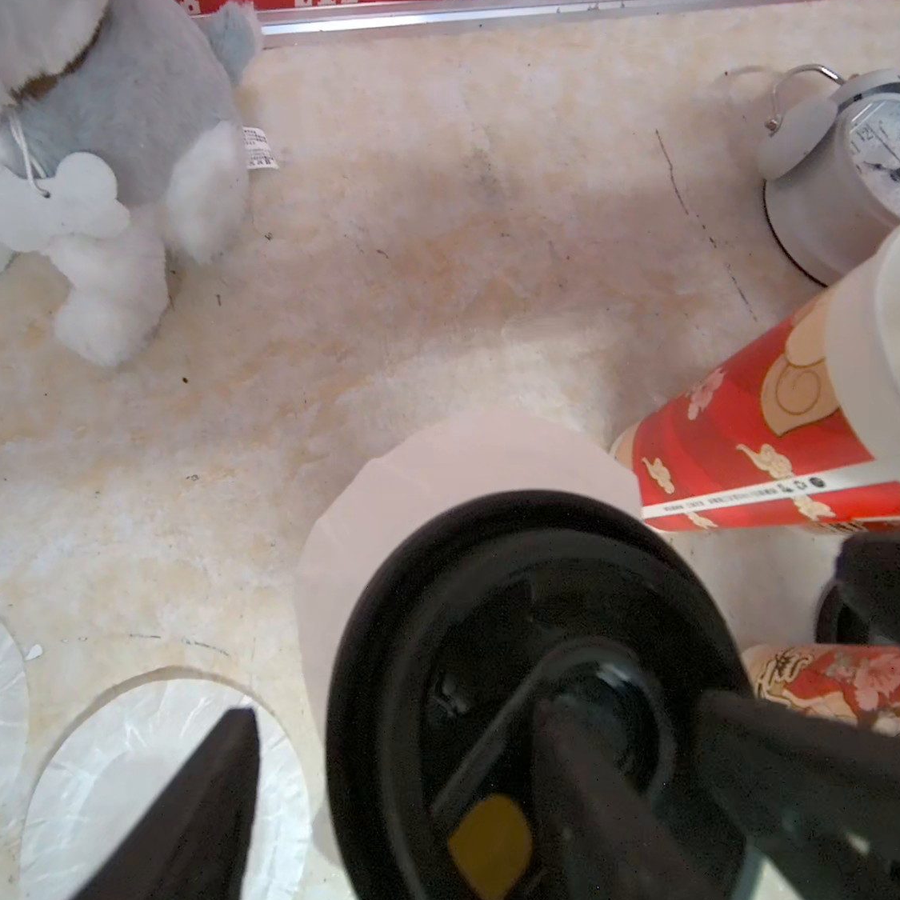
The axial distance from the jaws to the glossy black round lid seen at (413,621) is 1.0 centimetres.
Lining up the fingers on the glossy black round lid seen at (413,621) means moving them 0.4 centimetres right and 1.5 centimetres up.
